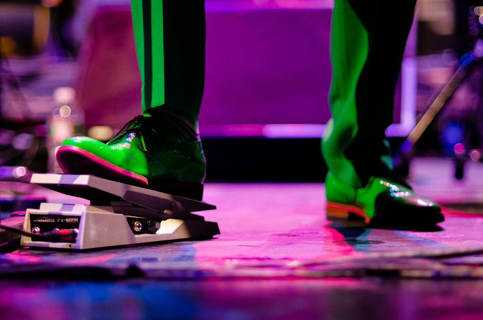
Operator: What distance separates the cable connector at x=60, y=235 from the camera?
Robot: 0.88 m
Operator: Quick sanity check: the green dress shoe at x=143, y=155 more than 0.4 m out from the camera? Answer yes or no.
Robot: yes
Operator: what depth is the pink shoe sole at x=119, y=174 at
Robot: 0.91 m
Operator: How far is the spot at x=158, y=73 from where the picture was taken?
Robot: 1.02 m
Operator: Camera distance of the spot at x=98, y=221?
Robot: 0.89 m
